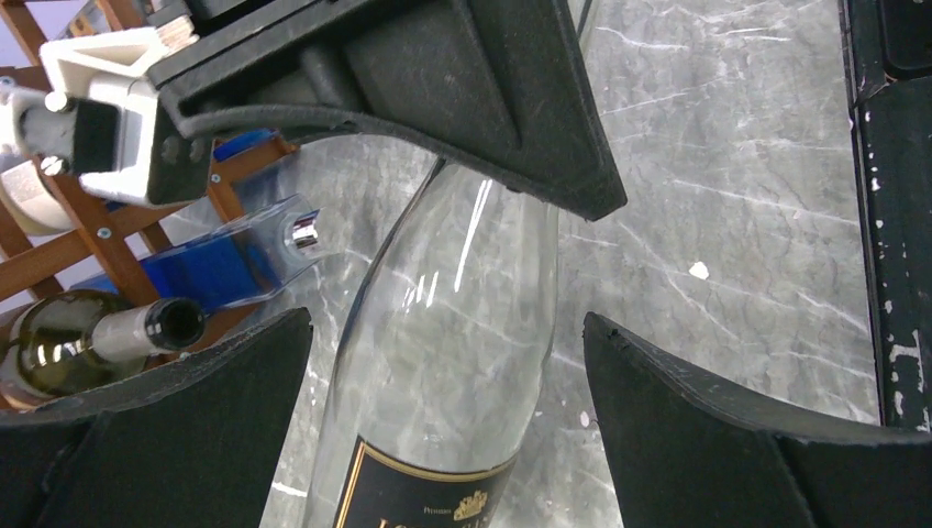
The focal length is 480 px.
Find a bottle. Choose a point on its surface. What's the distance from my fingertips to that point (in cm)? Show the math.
Where the fingertips would meet: pixel (445, 322), depth ≈ 14.9 cm
Bottle: pixel (447, 332), depth ≈ 15.6 cm
Ahead = object depth − fingertip depth = 15.6 − 14.9 = 0.7 cm
Right of the fingertips ≈ 0.1 cm
Down from the fingertips ≈ 0.4 cm
Straight-line distance = √(ahead² + right² + down²) = √(0.7² + 0.1² + 0.4²) = 0.8 cm
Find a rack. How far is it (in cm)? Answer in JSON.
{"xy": [30, 266], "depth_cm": 29.6}
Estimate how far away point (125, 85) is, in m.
0.145
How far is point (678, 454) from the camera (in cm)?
8.4
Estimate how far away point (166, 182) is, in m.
0.170
